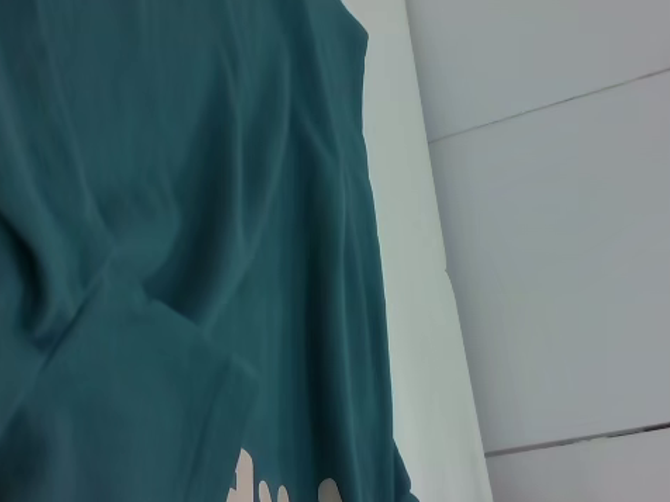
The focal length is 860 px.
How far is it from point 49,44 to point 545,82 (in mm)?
854

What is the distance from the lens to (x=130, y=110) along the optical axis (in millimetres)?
333

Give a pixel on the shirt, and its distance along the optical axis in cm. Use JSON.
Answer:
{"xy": [140, 225], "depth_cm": 31.0}

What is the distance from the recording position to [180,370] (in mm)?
278

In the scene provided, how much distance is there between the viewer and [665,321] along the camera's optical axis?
910mm

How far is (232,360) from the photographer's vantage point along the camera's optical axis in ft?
0.98

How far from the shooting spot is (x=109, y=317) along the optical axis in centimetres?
24.8

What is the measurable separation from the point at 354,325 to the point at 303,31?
8.01 inches

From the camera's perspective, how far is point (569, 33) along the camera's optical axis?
3.431ft

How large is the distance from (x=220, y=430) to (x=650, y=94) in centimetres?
83.2

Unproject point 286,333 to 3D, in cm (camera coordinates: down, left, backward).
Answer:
(4.2, 2.4, -42.7)

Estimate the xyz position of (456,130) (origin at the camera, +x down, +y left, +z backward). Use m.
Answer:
(-0.147, -0.147, -1.057)

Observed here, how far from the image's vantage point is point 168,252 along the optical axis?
0.32m

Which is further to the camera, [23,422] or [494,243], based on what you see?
[494,243]

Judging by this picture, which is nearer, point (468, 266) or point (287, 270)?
point (287, 270)

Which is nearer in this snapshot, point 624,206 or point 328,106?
point 328,106

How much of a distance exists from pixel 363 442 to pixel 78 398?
28.4 cm

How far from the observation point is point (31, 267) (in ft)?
0.73
